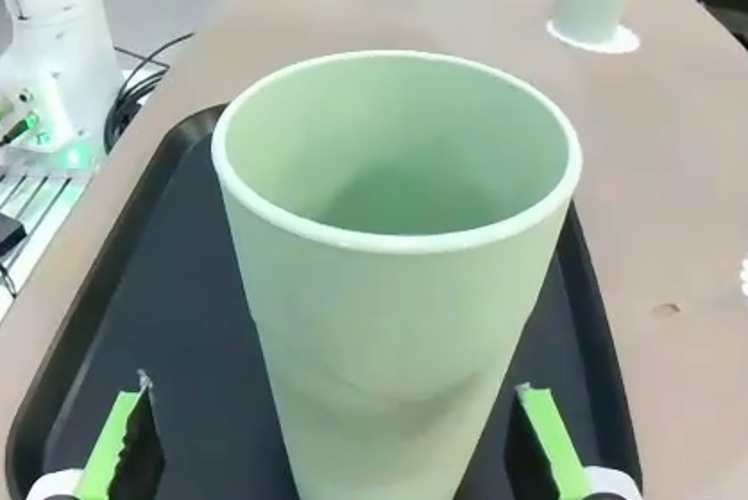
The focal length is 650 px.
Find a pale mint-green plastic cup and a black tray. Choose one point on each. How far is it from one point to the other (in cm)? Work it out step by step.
Pale mint-green plastic cup: pixel (398, 183), depth ≈ 20.3 cm
Black tray: pixel (160, 309), depth ≈ 32.6 cm
Gap across the image ≈ 12.1 cm
Depth gap = 32.6 - 20.3 = 12.3 cm
Straight-line distance = √(gap across the image² + depth gap²) = √(12.1² + 12.3²) = 17.3 cm
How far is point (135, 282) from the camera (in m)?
0.342
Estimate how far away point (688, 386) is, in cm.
27.1
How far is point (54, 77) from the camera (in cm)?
66.3
